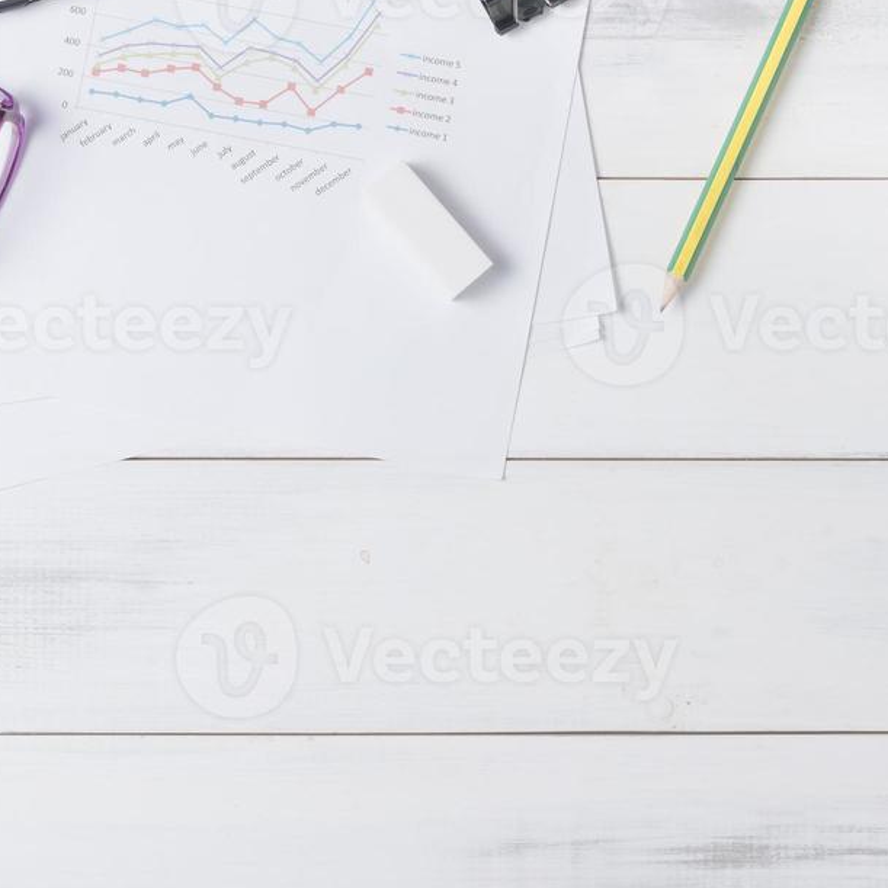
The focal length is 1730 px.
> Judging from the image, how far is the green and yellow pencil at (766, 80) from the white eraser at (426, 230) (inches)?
Roughly 5.2 inches.
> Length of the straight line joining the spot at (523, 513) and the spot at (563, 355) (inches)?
Around 2.2 inches, point to point.
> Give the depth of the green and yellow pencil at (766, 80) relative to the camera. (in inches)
Approximately 23.8 inches.
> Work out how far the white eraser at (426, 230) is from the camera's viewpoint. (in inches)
Around 23.2 inches.
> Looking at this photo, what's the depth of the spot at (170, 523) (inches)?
23.7 inches.
